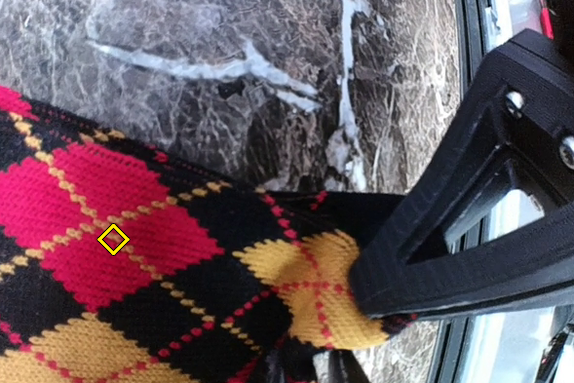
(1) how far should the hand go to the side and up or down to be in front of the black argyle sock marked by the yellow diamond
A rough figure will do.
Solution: 2 inches to the left, then 2 inches up
